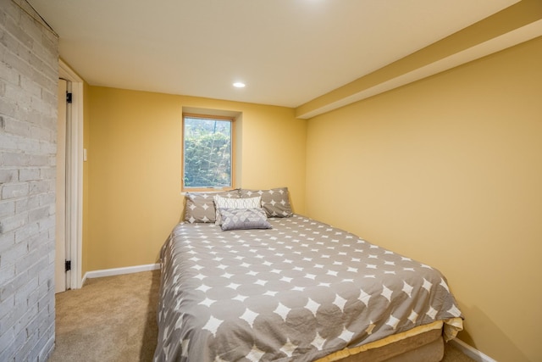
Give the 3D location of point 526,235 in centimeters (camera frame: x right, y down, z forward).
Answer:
(157, 33, 159)

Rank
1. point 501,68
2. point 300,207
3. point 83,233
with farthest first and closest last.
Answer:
point 300,207, point 83,233, point 501,68

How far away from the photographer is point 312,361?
4.25 feet

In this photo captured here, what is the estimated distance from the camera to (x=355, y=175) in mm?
3033

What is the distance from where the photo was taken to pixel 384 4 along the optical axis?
1486mm

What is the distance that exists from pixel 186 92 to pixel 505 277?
134 inches

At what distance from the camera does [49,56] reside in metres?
1.74

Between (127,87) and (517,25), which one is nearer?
(517,25)

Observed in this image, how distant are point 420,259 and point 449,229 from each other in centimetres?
40

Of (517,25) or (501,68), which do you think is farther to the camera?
(501,68)

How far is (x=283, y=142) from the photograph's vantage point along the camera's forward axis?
3.87 metres

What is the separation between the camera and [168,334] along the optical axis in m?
1.31

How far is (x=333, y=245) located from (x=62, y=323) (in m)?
2.32

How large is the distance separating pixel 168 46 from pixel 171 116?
137 cm

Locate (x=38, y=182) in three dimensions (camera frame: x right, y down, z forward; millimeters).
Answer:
(-1422, 10, 1591)

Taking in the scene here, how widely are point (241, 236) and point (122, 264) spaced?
1662 mm

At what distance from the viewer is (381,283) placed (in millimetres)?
1579

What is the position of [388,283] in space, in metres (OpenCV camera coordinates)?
(0.72, 0.63, 1.59)

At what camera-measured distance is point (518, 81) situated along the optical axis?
1.63 metres

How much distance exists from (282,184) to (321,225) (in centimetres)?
108

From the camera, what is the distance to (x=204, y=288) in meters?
1.45

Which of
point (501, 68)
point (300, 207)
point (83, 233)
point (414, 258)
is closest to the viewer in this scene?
point (501, 68)
